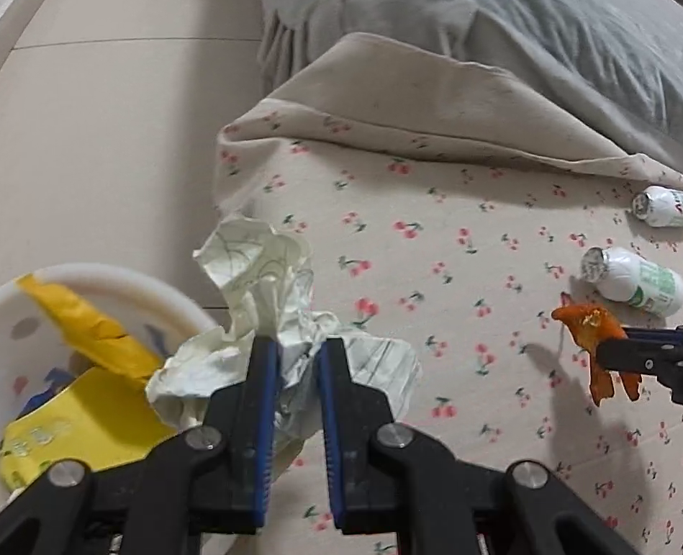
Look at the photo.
Question: Give a pixel on the cherry-print sheet, and its distance along the optical axis in mm.
Answer: (460, 294), 263 millimetres

Question: Which is the more distant of the surface at (39, 120) and the surface at (599, 355)?
Answer: The surface at (39, 120).

